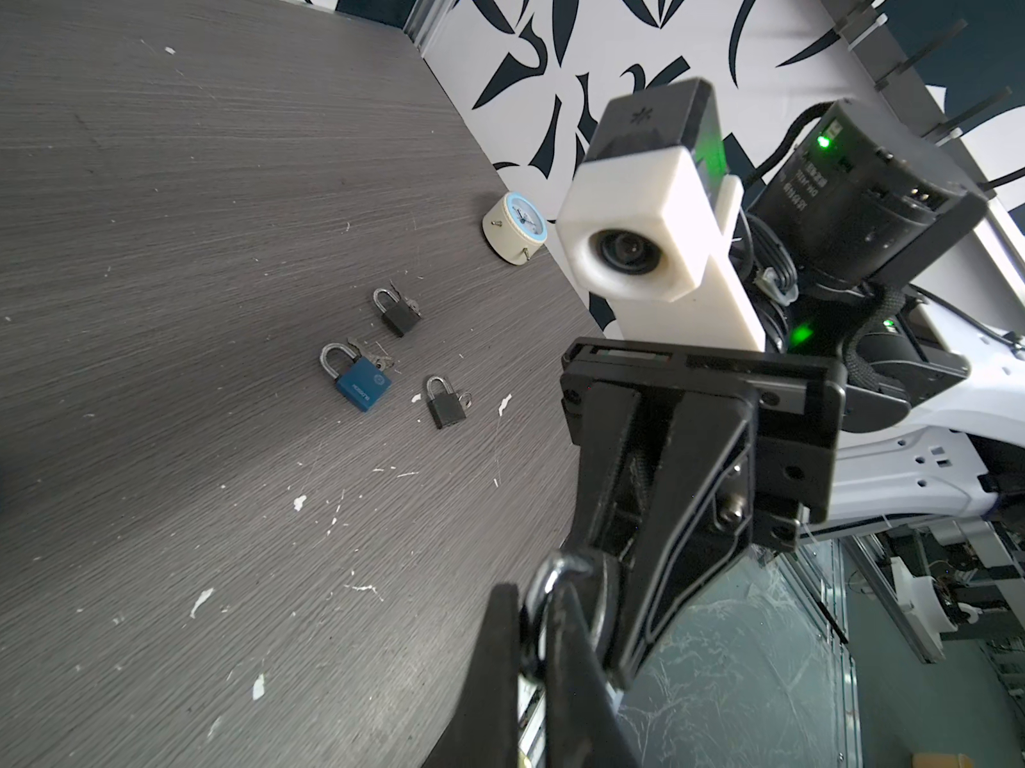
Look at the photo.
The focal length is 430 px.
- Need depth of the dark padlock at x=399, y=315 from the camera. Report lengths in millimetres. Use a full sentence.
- The z-distance from the camera to the dark padlock at x=399, y=315 is 441 mm.
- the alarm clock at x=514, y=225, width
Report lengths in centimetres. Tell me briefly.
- The width of the alarm clock at x=514, y=225 is 8.1 cm.
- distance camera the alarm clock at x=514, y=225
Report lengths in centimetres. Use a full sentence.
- The range from the camera to the alarm clock at x=514, y=225 is 57.8 cm.
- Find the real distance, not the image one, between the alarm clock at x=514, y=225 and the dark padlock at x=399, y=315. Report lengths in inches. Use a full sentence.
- The alarm clock at x=514, y=225 and the dark padlock at x=399, y=315 sit about 8.6 in from each other.
